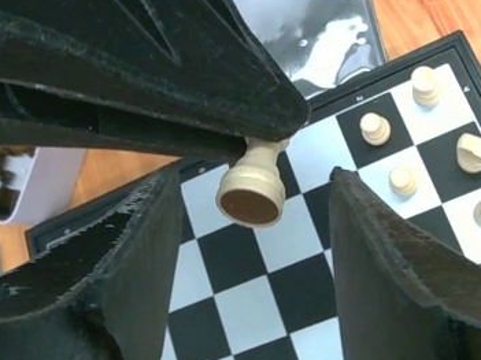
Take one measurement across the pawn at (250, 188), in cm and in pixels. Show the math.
True size ≈ 2.1 cm
Edge pixels: (249, 225), (253, 140)
Size in pixels = √((253 - 249)² + (225 - 140)²) = 85 px
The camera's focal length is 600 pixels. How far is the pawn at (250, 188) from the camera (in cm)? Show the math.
Distance = focal length · true size / size in pixels = 600 · 2.1 / 85 = 14.8 cm
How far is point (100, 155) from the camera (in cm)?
42.7
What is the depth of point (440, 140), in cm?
33.0
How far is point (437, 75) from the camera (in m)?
0.339
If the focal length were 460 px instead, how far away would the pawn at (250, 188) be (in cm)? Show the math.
Distance = focal length · true size / size in pixels = 460 · 2.1 / 85 = 11.4 cm
